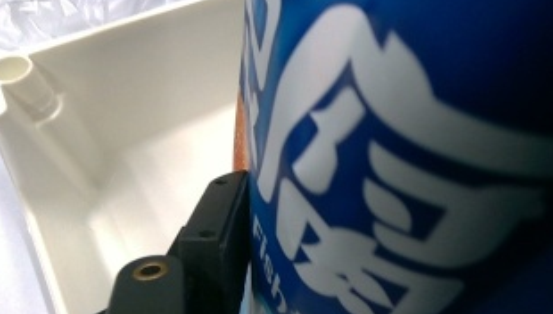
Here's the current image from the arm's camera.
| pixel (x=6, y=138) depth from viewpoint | 165mm. |
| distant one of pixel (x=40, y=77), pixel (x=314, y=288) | Pixel (x=40, y=77). |
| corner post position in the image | (x=20, y=81) |
